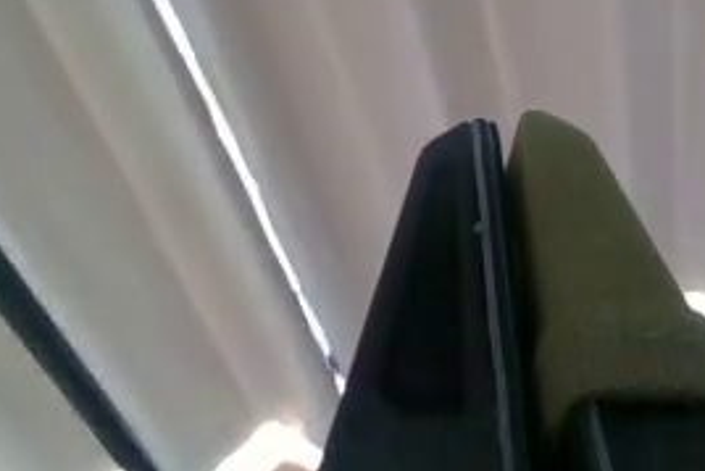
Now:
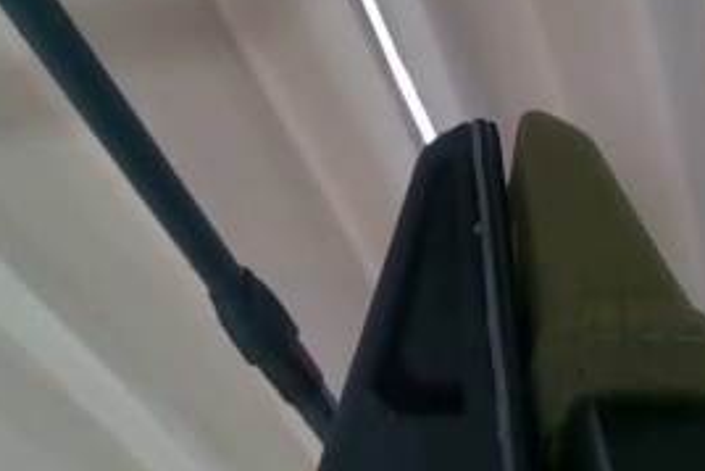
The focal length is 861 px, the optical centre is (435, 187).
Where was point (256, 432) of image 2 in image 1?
[20, 370]
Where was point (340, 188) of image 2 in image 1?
[95, 93]
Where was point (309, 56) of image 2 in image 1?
out of view
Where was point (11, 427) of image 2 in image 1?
out of view
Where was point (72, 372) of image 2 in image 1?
out of view
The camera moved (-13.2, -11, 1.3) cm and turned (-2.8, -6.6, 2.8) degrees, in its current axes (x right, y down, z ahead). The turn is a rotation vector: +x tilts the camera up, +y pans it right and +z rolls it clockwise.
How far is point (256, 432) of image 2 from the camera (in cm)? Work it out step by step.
In image 1: (20, 370)
Lens distortion: small
Without the rotation = (20, 370) rotated by (2.8, 6.6, -2.8) degrees = (147, 336)
Shift in x = 147 - 256 = -109 px
Pixels from centre = 147 - 435 = -288 px
Depth = (focal length × move right - pixels from centre × move ahead) / shift = (861 × (-13.2) - (-288) × 1.3) / (-109) = (-11365.2 - (-374.4)) / (-109) = -10990.8 / (-109) = 100.8 cm
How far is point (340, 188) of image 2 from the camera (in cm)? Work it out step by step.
In image 1: (95, 93)
Lens distortion: small
Without the rotation = (95, 93) rotated by (2.8, 6.6, -2.8) degrees = (198, 68)
Shift in x = 198 - 340 = -142 px
Pixels from centre = 198 - 435 = -237 px
Depth = (focal length × move right - pixels from centre × move ahead) / shift = (861 × (-13.2) - (-237) × 1.3) / (-142) = (-11365.2 - (-308.1)) / (-142) = -11057.1 / (-142) = 77.9 cm
